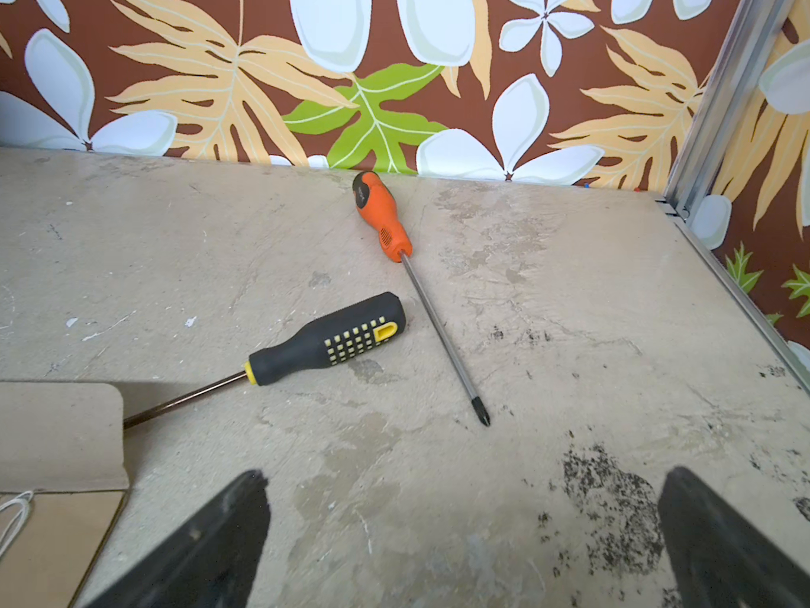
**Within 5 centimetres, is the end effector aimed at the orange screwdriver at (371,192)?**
No

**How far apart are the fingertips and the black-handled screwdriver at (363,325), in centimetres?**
I'd put it at 15.8 centimetres.

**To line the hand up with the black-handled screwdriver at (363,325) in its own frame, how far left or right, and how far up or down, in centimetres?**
Move 6.1 centimetres left and 5.1 centimetres down.

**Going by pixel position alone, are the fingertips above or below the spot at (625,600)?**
In the image, the fingertips are above the spot at (625,600).

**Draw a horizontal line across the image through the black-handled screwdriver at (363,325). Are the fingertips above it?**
No.

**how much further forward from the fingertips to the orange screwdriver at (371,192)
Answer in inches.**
Approx. 11.0 inches.

